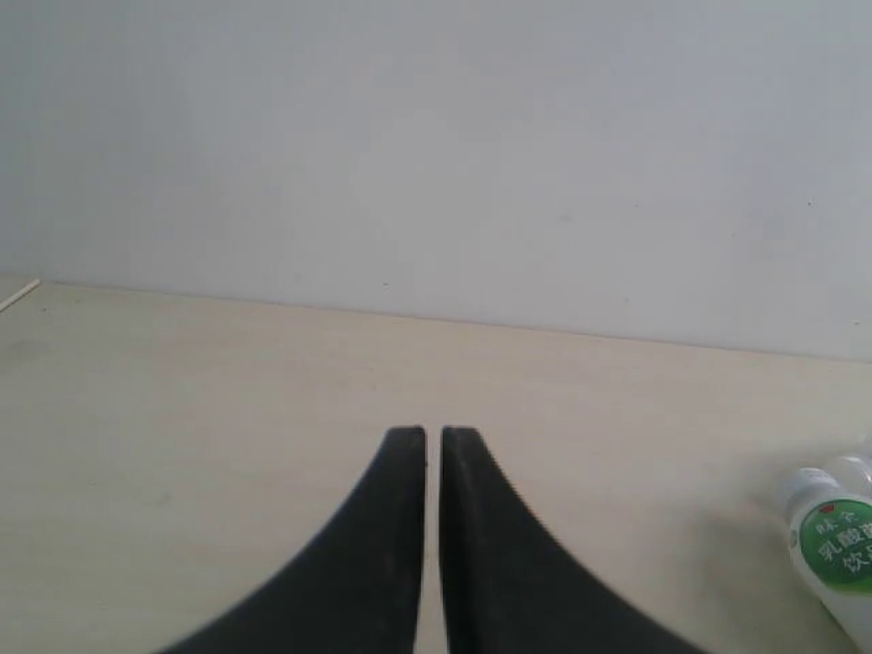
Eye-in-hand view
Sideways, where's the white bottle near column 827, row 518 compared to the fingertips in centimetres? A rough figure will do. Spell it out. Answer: right twenty-two centimetres
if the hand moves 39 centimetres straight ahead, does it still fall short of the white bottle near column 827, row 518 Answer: no
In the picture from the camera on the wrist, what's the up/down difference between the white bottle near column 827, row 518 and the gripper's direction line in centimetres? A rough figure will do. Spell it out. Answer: down eighteen centimetres
